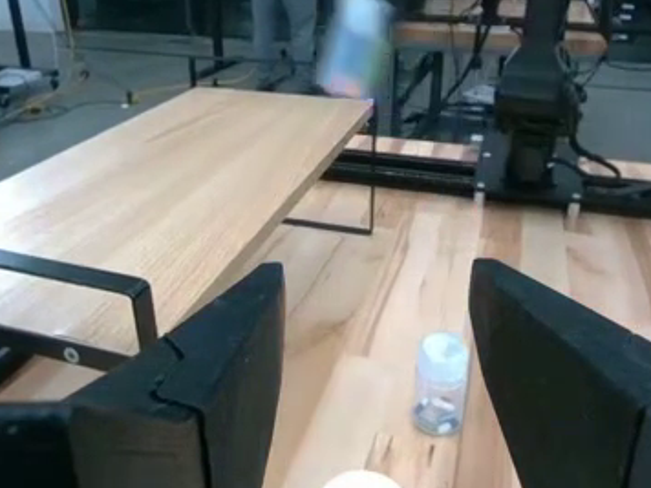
[request] alignment move for the translucent bottle at 441,382?
[reply] 6.4 cm right, 18.6 cm down.
[request] How far does the hand need to go straight ahead to be even with the translucent bottle at 441,382?
[reply] Roughly 20.9 cm.
